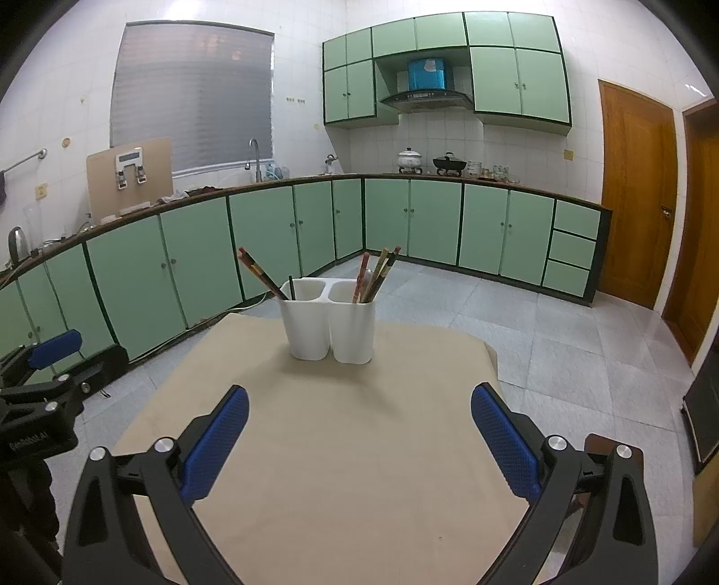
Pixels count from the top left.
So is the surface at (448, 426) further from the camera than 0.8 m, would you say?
No
